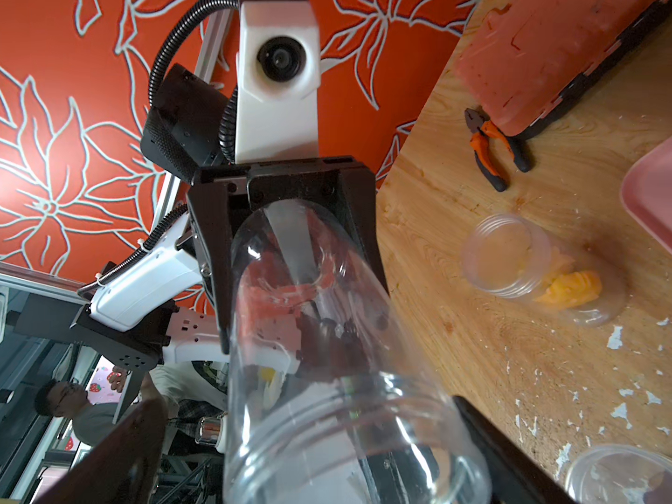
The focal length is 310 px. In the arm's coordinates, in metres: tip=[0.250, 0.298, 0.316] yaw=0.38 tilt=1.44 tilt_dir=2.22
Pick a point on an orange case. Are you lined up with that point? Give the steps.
Orange case: pixel (568, 35)
Where the gripper would land, going straight down: (643, 484)
Offset right in the image ≈ 0.141 m, ignoring height (the point only appears left of the landing spot because of the viewpoint)
Offset up in the image ≈ 0.342 m
Image right, in the arm's axes = (cos(yaw), sin(yaw)) = (cos(0.38), sin(0.38)) = (0.929, 0.371)
Image up, in the arm's axes = (-sin(yaw), cos(yaw)) = (-0.371, 0.929)
Move = offset right · image right + offset up · image up = 0.141 · (0.929, 0.371) + 0.342 · (-0.371, 0.929) = (0.004, 0.370) m
Goal = tip + move = (0.250, 0.298) + (0.004, 0.370) = (0.254, 0.668) m
Length of the move = √(0.004² + 0.370²) = 0.370 m
Lined up (within 0.02 m)? 0.370 ≥ 0.02, so no
